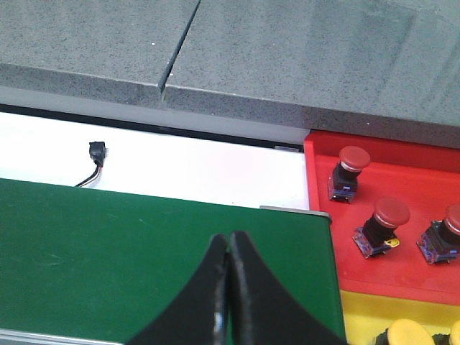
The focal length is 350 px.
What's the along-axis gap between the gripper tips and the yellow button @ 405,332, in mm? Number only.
131
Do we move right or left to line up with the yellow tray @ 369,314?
right
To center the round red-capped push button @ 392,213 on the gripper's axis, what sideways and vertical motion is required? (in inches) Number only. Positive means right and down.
6.7, 4.4
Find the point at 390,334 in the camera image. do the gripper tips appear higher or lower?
higher
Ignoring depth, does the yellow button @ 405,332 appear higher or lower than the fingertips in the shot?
lower
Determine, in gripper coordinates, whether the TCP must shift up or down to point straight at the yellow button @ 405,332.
down
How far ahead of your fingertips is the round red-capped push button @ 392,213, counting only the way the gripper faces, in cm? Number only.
24.3
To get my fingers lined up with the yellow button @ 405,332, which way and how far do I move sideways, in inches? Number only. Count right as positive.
5.6
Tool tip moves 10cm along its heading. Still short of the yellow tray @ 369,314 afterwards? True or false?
true
